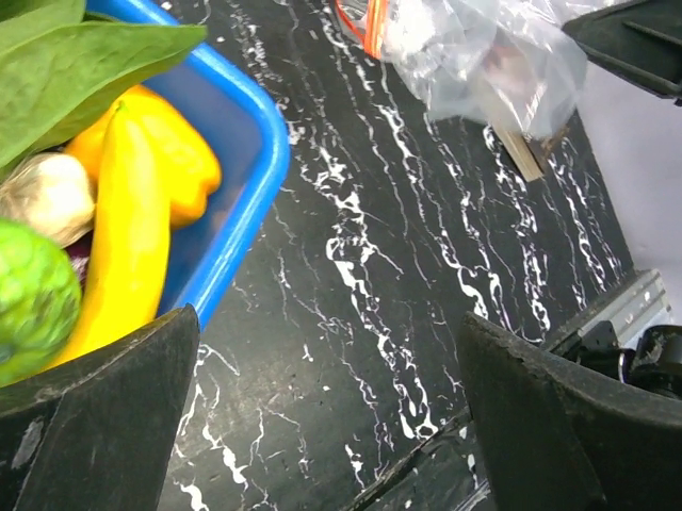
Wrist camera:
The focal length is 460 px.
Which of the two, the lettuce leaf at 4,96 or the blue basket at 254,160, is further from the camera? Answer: blue basket
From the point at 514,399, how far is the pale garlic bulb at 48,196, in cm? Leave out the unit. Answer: 20.6
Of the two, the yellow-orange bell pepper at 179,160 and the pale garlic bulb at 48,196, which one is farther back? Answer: yellow-orange bell pepper
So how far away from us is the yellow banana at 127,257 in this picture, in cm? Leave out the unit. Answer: 21.5
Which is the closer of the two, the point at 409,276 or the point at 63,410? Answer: point at 63,410
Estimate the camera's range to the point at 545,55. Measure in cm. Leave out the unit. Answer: 27.7
